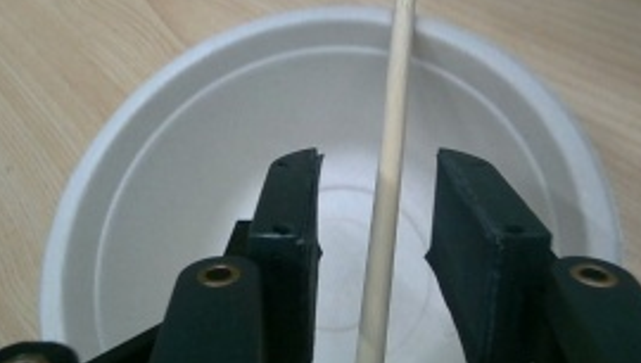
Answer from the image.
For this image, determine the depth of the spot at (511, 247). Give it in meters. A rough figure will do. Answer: Around 0.07 meters.
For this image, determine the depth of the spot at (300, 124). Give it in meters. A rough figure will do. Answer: Around 0.17 meters.
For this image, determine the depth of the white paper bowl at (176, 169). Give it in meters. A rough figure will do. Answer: Around 0.16 meters.
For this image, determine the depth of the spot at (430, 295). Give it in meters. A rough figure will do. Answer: Around 0.15 meters.
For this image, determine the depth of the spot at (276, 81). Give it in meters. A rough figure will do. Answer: Around 0.16 meters.
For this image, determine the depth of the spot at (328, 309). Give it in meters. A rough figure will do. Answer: Around 0.16 meters.
